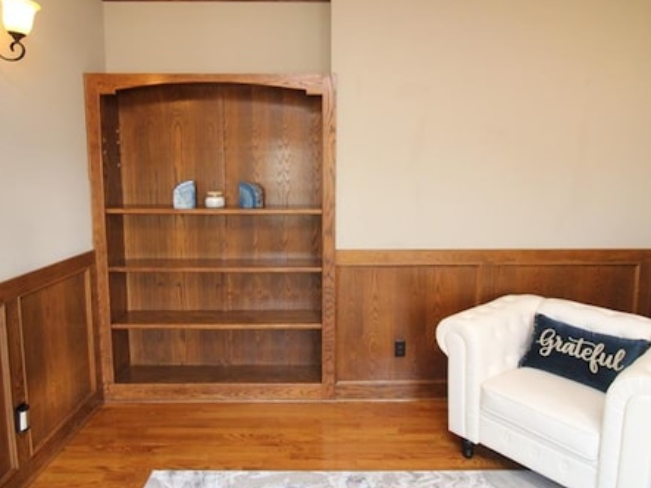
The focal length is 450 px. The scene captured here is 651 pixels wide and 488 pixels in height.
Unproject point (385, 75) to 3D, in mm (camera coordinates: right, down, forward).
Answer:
(362, -1025, 2706)

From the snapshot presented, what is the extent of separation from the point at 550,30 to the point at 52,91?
2868 mm

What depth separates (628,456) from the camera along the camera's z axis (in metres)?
1.78

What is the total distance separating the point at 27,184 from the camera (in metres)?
2.12

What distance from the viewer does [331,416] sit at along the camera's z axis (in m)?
2.80

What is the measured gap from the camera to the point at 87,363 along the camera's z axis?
2760mm

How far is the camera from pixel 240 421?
8.95 feet

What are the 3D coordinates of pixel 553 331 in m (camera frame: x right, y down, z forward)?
(1.15, 0.44, 2.35)

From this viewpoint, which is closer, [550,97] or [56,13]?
[56,13]

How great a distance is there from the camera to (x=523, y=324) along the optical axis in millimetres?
2434

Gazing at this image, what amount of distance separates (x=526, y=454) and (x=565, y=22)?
2.41 m

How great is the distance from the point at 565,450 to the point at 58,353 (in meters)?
2.50

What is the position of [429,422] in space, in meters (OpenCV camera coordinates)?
(0.61, 1.05, 2.74)

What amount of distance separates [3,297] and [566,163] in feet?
10.2

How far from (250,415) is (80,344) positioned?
1103mm

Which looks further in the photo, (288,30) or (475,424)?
(288,30)

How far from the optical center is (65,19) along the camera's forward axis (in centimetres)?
240

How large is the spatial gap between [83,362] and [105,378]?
0.26 m

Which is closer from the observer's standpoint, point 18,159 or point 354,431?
point 18,159

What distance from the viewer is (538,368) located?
2.34 m

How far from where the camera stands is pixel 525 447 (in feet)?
6.88
